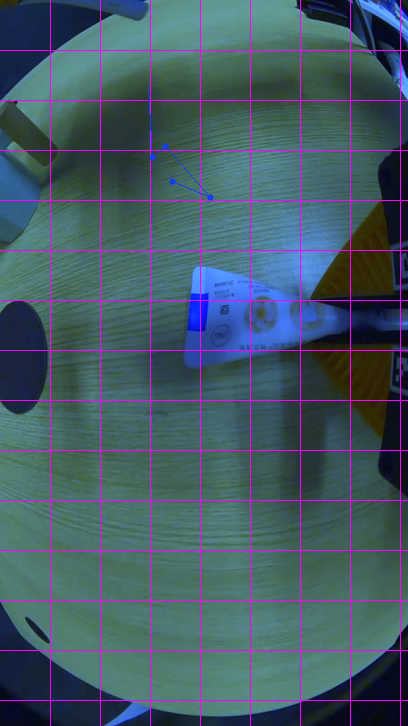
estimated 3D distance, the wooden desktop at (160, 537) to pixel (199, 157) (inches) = 10.9
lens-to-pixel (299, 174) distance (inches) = 6.1
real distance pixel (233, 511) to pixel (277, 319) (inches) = 5.1
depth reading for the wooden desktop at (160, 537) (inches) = 7.1
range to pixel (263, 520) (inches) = 6.6
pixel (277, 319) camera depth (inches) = 4.5
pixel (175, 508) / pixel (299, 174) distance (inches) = 9.7
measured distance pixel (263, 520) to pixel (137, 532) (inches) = 4.0
